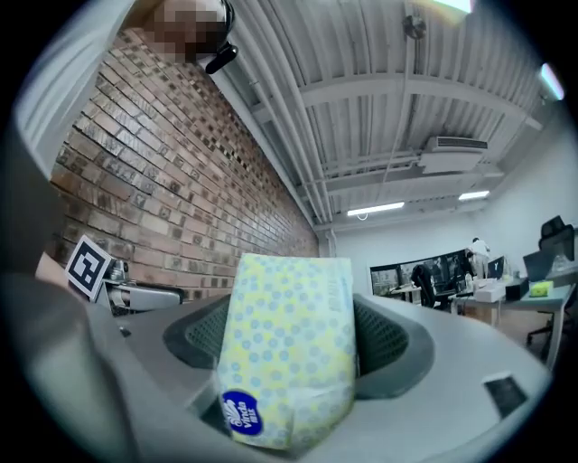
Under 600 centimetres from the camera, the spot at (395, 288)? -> Yes
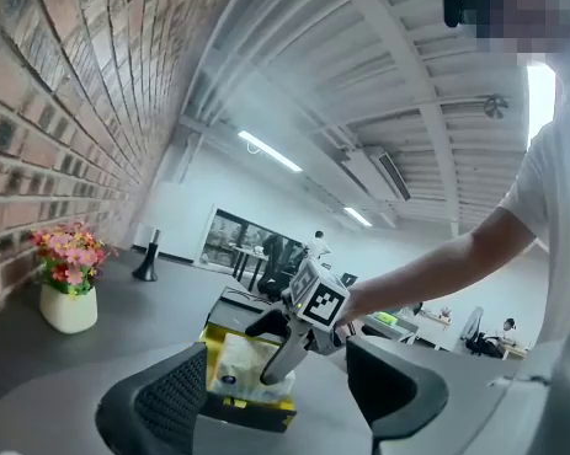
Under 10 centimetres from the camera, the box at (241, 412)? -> No
